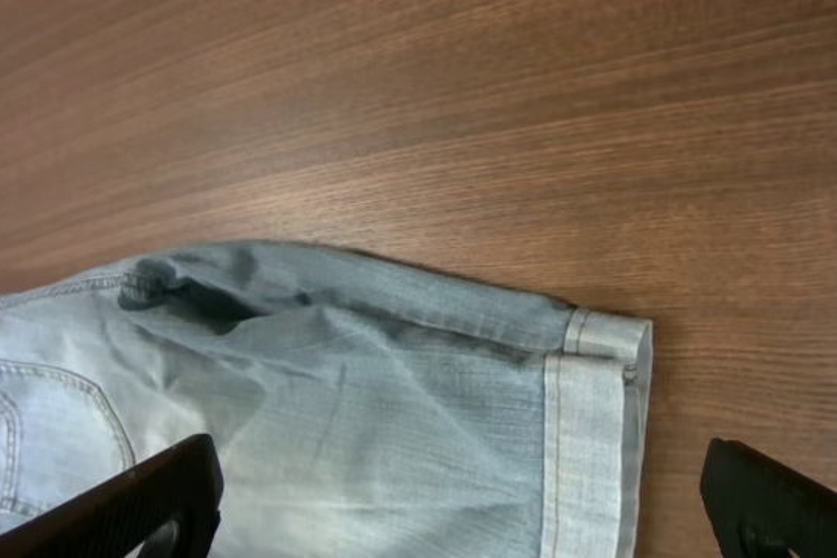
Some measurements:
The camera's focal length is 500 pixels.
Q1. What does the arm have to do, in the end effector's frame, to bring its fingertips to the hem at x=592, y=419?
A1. Right 5.1cm / down 7.5cm / forward 10.0cm

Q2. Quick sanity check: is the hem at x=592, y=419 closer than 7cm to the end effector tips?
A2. No

